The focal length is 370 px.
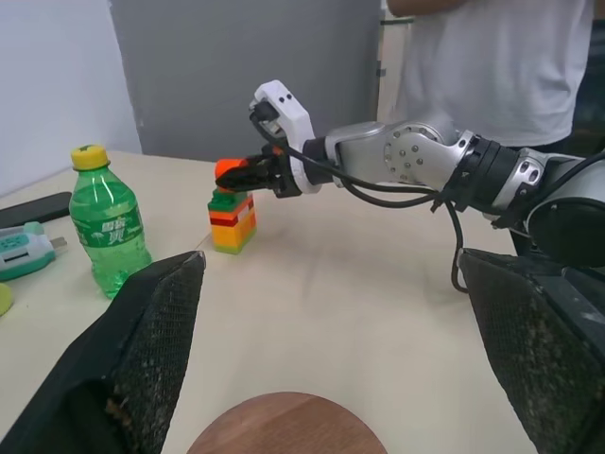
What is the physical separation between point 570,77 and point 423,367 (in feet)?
2.58

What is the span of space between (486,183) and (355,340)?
17.1cm

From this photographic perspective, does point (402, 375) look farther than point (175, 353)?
Yes

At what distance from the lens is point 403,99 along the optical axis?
896 mm

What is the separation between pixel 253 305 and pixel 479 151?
0.803 feet

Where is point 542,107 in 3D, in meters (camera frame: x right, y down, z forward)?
(0.515, -0.270, 0.794)

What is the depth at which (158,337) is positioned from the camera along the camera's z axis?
0.07 meters

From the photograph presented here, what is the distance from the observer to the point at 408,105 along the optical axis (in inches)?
35.07

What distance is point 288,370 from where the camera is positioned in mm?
301

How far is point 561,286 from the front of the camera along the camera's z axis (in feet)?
0.22

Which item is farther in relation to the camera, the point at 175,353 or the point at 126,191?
the point at 126,191

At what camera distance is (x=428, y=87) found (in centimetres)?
86.2

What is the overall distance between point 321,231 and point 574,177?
0.27m

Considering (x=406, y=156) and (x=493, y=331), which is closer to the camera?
(x=493, y=331)

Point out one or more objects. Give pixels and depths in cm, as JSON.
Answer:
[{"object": "person", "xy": [492, 57], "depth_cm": 77.8}, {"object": "coloured block tower", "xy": [233, 219], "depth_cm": 42.4}]

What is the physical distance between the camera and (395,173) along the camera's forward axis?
332mm

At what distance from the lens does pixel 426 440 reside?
0.830ft

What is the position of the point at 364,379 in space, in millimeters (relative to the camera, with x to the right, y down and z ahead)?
(48, 117, 294)
